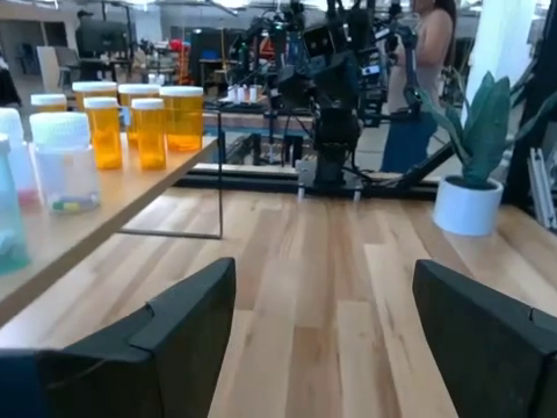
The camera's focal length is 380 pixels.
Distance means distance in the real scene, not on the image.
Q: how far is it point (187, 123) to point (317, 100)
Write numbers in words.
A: twenty-eight centimetres
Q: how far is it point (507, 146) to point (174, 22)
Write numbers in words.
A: three hundred twenty-four centimetres
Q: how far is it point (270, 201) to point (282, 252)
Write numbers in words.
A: twenty centimetres
